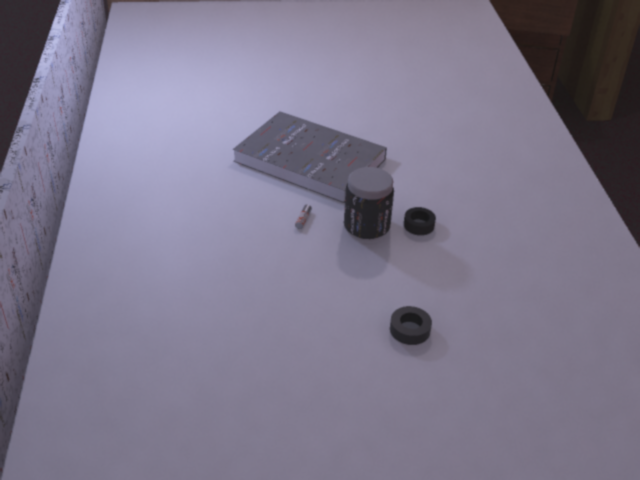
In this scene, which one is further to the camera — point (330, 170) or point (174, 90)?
point (174, 90)

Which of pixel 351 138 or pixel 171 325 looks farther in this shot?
pixel 351 138

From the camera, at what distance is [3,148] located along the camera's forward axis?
256.7 cm

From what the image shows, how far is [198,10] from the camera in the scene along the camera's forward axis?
6.413 feet

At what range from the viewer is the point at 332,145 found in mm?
1475

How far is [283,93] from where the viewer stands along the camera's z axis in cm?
166.5

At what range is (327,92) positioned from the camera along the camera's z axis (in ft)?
5.489

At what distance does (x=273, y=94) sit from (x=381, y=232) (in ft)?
1.612

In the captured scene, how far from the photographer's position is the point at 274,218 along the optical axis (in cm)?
135.0

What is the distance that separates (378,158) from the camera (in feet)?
4.802

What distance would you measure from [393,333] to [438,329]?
2.69 inches

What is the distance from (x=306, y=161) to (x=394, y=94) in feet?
1.111

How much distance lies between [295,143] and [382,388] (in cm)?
55.6

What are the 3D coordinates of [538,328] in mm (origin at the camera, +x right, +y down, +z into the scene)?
(312, 127, 1173)

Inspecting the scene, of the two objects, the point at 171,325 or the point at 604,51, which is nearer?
the point at 171,325

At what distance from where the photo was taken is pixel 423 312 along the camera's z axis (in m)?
1.165

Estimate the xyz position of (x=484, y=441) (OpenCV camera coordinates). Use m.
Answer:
(0.204, 0.250, 1.020)
